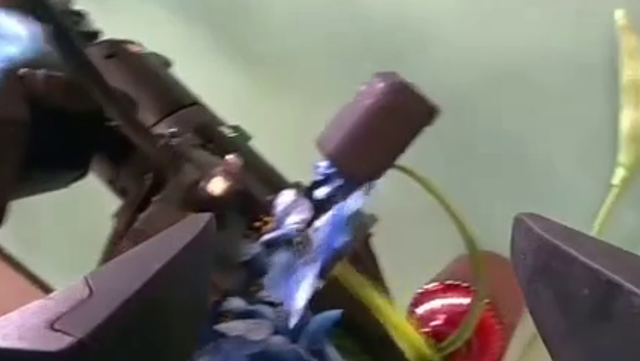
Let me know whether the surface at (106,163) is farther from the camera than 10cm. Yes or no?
yes

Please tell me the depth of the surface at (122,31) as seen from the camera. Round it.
52cm

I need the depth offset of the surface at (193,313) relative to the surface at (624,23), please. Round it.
-20cm

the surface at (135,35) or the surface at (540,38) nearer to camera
the surface at (540,38)

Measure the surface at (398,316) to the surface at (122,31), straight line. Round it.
45cm

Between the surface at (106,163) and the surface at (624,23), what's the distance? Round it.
31cm

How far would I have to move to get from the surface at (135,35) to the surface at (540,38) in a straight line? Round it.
39cm

